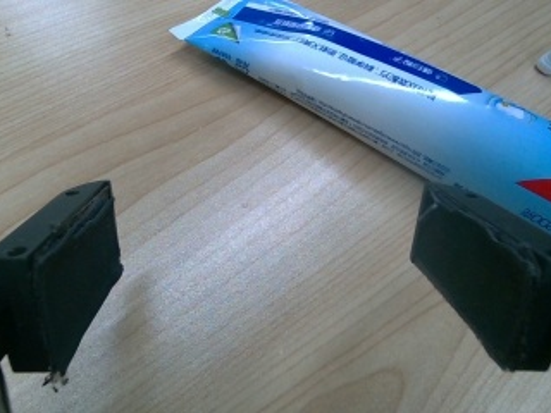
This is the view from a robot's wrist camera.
(1) For this image, determine the depth of pixel (350, 33).
Solution: About 15.4cm.
(2) Is pixel (445, 107) further back in the scene than pixel (491, 229)? (Y/N)
Solution: Y
(3) Depth reading at pixel (278, 81)?
Solution: Maybe 15.5cm.
